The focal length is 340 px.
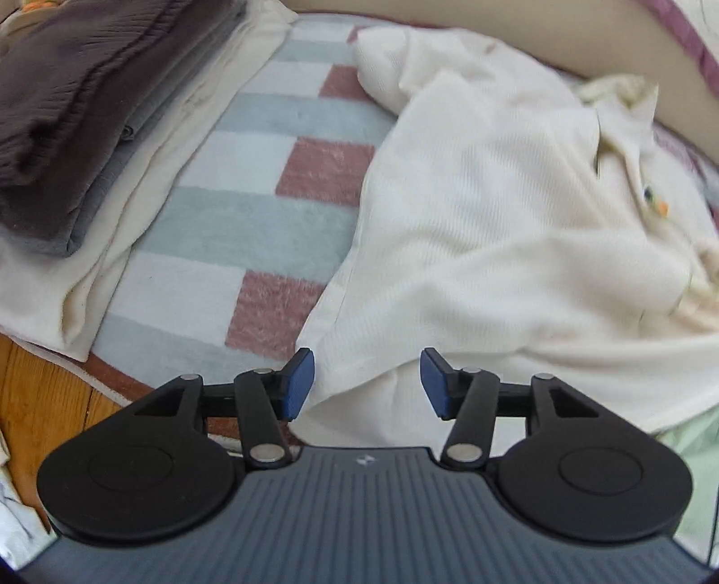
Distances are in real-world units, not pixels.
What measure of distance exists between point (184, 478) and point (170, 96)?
12.80 inches

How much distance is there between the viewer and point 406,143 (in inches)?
9.97

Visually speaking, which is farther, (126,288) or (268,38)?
(268,38)

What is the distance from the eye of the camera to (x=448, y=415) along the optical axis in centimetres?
10.7

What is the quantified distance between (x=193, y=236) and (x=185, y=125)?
138mm

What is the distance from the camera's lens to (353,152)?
271mm

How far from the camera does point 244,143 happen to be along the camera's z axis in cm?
27.0

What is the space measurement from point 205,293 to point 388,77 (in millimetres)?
260

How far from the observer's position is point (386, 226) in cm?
22.4

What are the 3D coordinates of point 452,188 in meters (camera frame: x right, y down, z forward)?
(0.068, -0.084, 0.243)

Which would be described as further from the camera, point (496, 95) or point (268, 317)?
point (496, 95)

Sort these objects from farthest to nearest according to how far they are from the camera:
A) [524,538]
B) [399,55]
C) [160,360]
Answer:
[399,55]
[160,360]
[524,538]

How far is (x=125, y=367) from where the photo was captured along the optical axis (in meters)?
0.187

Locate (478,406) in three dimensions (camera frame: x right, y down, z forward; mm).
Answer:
(31, 29, 83)

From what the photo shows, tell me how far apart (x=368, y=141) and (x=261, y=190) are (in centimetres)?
10.5

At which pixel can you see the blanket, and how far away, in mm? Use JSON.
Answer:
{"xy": [251, 211], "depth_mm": 240}

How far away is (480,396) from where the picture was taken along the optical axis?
3.49 inches

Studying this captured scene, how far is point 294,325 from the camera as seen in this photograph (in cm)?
20.5
